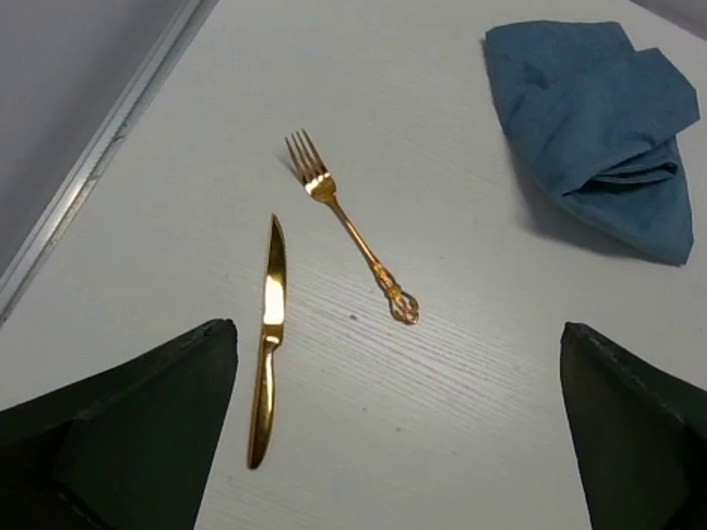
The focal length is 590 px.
[INFO] the knife near (275, 278) distance from lens: 518 mm
[INFO] L/R offset from the jaws to the fork near (309, 165): 97 mm to the left
[INFO] fingers to the fork near (309, 165) forward along the gripper's pointing direction: 342 mm
[INFO] gripper lateral delta to the knife near (275, 278): 120 mm to the left
